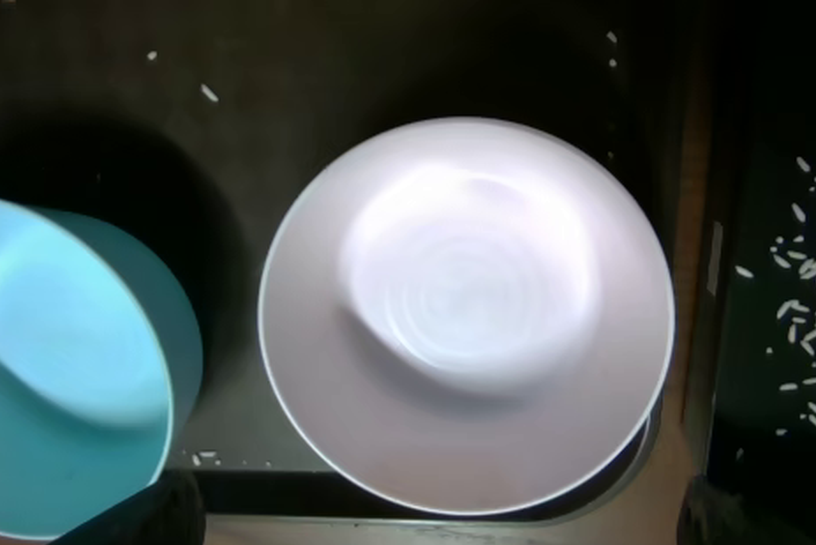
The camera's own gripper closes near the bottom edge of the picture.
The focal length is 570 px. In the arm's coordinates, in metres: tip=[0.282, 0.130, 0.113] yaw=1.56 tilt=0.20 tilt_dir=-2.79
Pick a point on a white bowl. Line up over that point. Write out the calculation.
White bowl: pixel (467, 297)
Where the gripper would land: (458, 331)
Gap right in the picture ≈ 0.003 m
Gap up in the picture ≈ 0.013 m
Picture right, in the arm's axes = (cos(yaw), sin(yaw)) = (cos(1.56), sin(1.56)) = (0.011, 1.000)
Picture up, in the arm's axes = (-sin(yaw), cos(yaw)) = (-1.000, 0.011)
Move = gap right × picture right + gap up × picture up = 0.003 × (0.011, 1.000) + 0.013 × (-1.000, 0.011) = (-0.013, 0.003) m
Target = tip + move = (0.282, 0.130) + (-0.013, 0.003) = (0.269, 0.133) m
Length of the move = √((-0.013)² + 0.003²) = 0.013 m
Already lined up (within 0.02 m)? 0.013 < 0.02, so yes
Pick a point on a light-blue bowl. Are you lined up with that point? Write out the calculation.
Light-blue bowl: pixel (41, 355)
Where the gripper would land: (458, 331)
Gap right in the picture ≈ -0.169 m
Gap up in the picture ≈ -0.015 m
Picture right, in the arm's axes = (cos(yaw), sin(yaw)) = (cos(1.56), sin(1.56)) = (0.011, 1.000)
Picture up, in the arm's axes = (-sin(yaw), cos(yaw)) = (-1.000, 0.011)
Move = gap right × picture right + gap up × picture up = -0.169 × (0.011, 1.000) + (-0.015) × (-1.000, 0.011) = (0.013, -0.169) m
Target = tip + move = (0.282, 0.130) + (0.013, -0.169) = (0.295, -0.039) m
Length of the move = √(0.013² + (-0.169)²) = 0.169 m
Lined up (within 0.02 m)? 0.169 ≥ 0.02, so no
